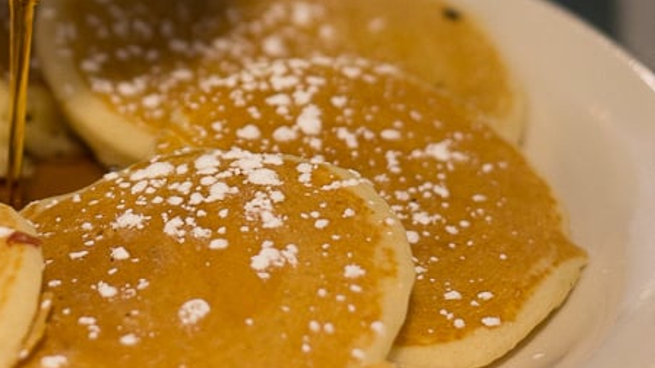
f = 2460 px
Question: Next: point 193,91 or point 186,291, which is closer to the camera?
Answer: Point 186,291.

Question: Next: point 5,326 or the pancake at 239,25, which is closer to the camera?
Answer: Point 5,326.

Question: Next, the distance between the pancake at 239,25 and point 193,91. Give it in m.
Answer: 0.036 m.

Question: What is the depth value of point 405,162? Give it in m.
Answer: 0.521 m.

Question: What is the true 3D distance from point 5,326 to point 186,291? Give it in m.
Answer: 0.037 m.

